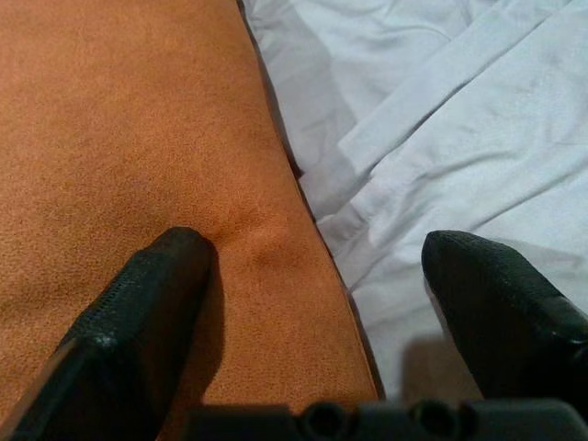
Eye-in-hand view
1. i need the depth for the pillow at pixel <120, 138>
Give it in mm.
Estimated at 107 millimetres.
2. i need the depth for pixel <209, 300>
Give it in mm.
Estimated at 96 millimetres.
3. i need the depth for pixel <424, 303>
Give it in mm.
Estimated at 125 millimetres.
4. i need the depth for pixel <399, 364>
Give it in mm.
Estimated at 123 millimetres.
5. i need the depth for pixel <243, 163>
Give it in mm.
Estimated at 125 millimetres.
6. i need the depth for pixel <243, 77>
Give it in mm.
Estimated at 166 millimetres.
